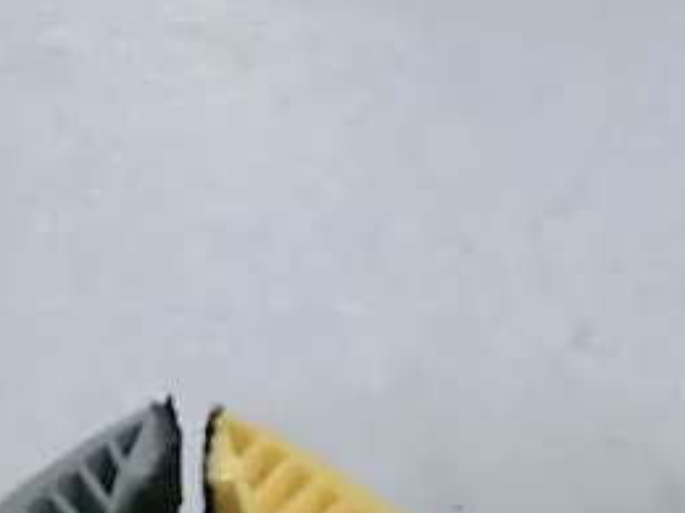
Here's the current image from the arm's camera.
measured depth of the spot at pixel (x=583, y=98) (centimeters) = 33.1
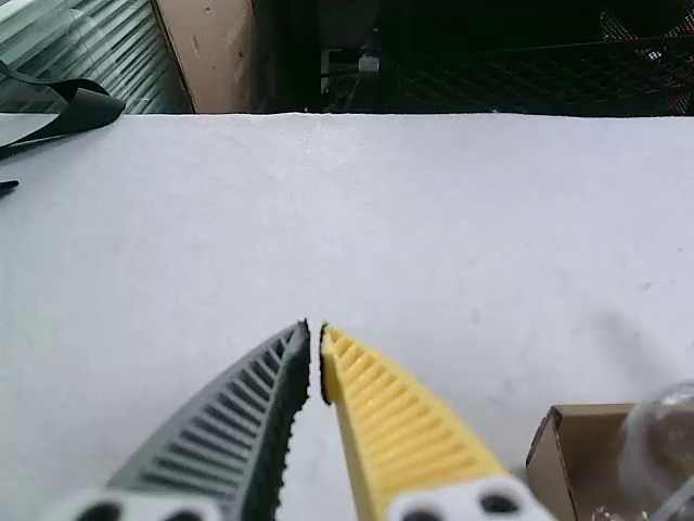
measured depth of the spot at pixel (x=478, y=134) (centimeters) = 39.6
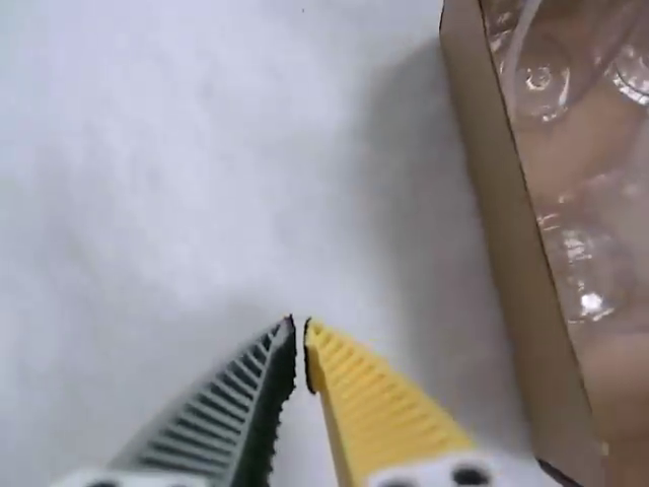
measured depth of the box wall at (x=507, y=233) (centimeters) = 15.4
